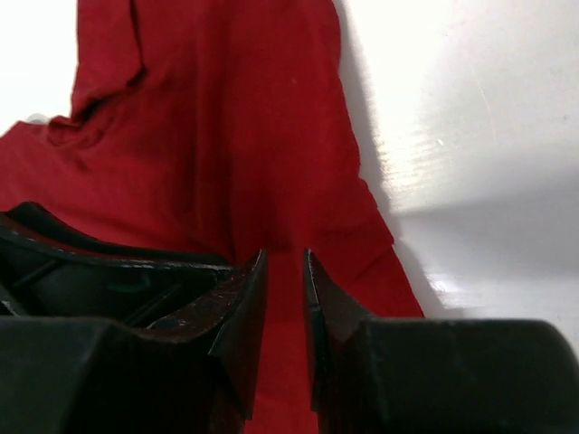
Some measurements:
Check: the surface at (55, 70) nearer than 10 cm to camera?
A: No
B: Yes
A
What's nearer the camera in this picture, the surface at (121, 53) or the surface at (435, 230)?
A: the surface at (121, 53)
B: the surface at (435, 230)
B
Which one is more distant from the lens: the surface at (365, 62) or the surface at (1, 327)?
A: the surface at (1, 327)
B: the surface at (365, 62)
B
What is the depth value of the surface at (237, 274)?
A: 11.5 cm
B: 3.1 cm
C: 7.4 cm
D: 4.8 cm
A
